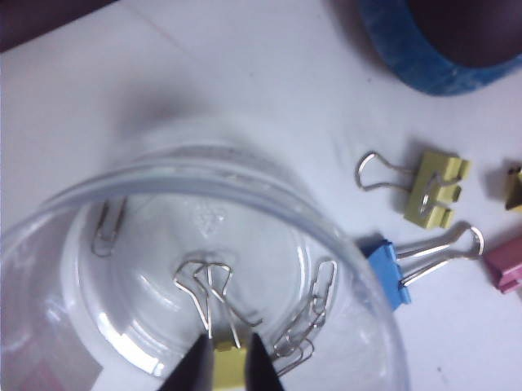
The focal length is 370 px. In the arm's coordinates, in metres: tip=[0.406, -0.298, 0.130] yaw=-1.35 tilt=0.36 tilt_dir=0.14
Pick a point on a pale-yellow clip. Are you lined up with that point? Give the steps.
Pale-yellow clip: at (227, 366)
Going straight down, the gripper lands at: (239, 281)
Offset right in the image ≈ -0.003 m
Offset up in the image ≈ -0.028 m
Image right, in the arm's axes = (cos(yaw), sin(yaw)) = (cos(-1.35), sin(-1.35)) = (0.219, -0.976)
Image up, in the arm's axes = (-sin(yaw), cos(yaw)) = (0.976, 0.219)
Move = offset right · image right + offset up · image up = -0.003 · (0.219, -0.976) + (-0.028) · (0.976, 0.219) = (-0.028, -0.003) m
Goal = tip + move = (0.406, -0.298) + (-0.028, -0.003) = (0.378, -0.301) m
Distance to move = √((-0.028)² + (-0.003)²) = 0.028 m
Lined up (within 0.02 m)? 0.028 ≥ 0.02, so no
